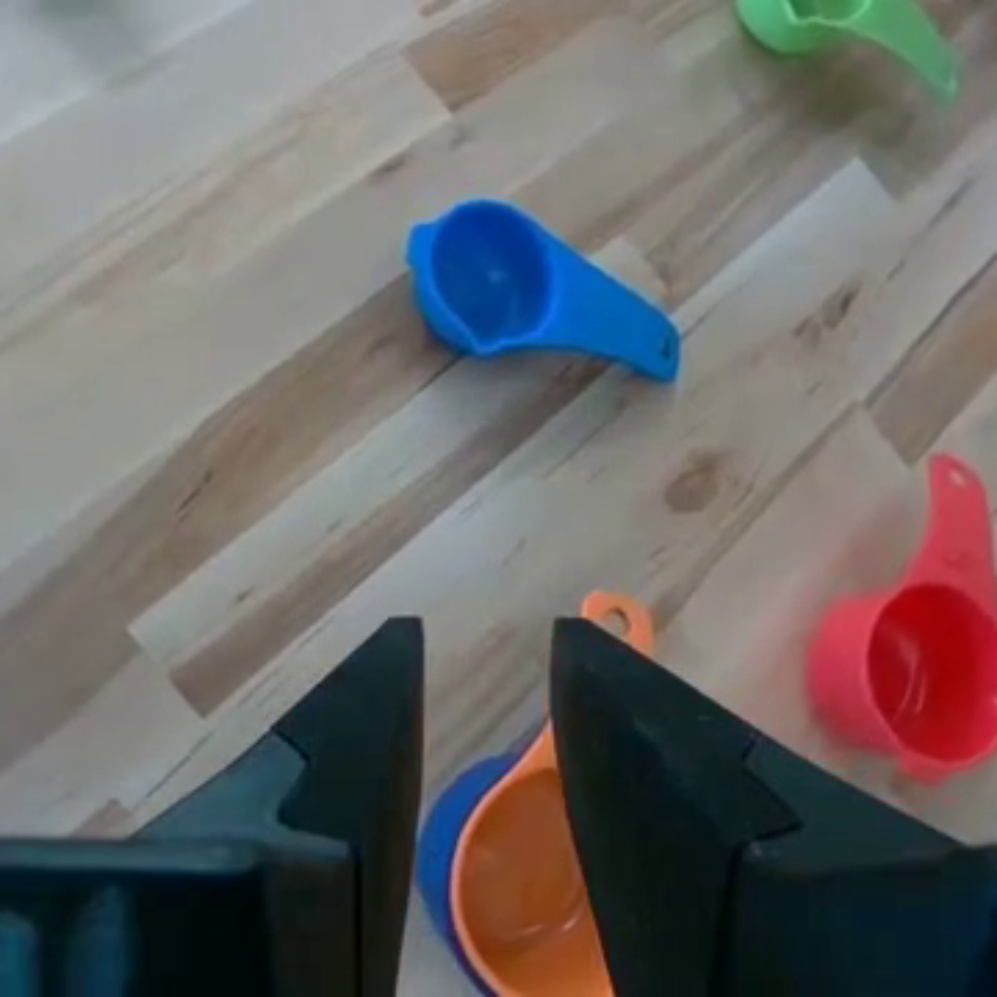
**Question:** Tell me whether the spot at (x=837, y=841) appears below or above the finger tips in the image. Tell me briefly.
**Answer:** In the image, the spot at (x=837, y=841) is below the finger tips.

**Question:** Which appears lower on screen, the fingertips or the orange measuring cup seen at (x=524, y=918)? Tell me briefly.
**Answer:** In the camera image, the orange measuring cup seen at (x=524, y=918) appears lower than the fingertips.

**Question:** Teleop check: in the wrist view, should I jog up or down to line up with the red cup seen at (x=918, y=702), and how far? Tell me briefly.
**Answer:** Estimate: 16.1cm down.

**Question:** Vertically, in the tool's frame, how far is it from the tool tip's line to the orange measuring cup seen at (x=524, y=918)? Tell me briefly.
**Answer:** Should be 20.5cm down.

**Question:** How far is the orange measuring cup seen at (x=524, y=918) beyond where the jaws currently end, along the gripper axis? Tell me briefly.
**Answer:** I'd say 16.7cm.

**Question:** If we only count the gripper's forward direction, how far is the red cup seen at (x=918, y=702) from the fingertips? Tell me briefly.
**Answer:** It's 24.6cm.

